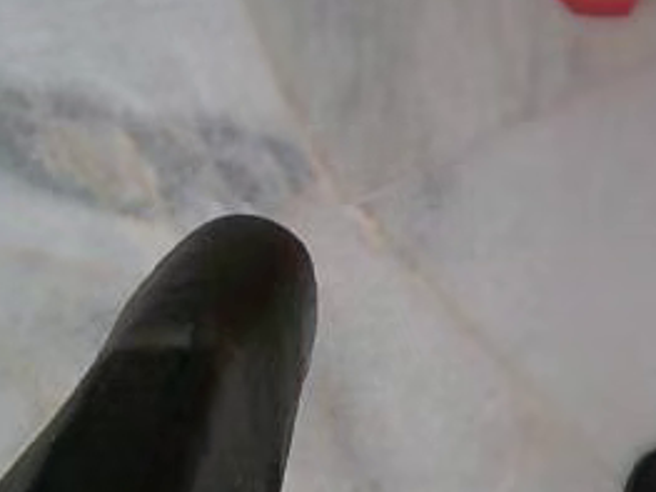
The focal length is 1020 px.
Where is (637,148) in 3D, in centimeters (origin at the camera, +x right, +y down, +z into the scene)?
(20.5, -6.5, 65.7)

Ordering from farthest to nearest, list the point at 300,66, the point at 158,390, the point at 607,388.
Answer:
the point at 300,66, the point at 607,388, the point at 158,390

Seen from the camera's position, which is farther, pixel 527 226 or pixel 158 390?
pixel 527 226

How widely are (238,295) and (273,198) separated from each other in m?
0.63

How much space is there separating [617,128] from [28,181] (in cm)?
41.3

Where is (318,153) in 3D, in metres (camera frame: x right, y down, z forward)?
(-0.005, -0.063, 0.709)

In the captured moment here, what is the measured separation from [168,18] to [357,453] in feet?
1.10

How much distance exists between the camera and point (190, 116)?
2.416 ft

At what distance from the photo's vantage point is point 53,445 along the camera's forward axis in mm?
69

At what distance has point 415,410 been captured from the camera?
2.180 ft

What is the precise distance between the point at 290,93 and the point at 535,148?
17.5cm

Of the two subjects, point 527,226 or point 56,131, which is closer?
point 527,226

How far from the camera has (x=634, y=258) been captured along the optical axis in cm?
64.7

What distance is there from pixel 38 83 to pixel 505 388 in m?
0.40

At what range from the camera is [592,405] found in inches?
25.15

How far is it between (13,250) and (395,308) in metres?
0.27

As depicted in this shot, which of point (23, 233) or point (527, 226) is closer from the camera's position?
point (527, 226)

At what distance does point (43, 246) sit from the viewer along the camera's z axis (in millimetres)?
747

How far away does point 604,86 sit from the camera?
669mm

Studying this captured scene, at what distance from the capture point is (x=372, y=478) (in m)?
0.67

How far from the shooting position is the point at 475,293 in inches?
26.27

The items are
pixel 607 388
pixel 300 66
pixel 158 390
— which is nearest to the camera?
pixel 158 390

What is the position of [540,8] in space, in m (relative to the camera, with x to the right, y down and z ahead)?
(0.146, -0.163, 0.688)
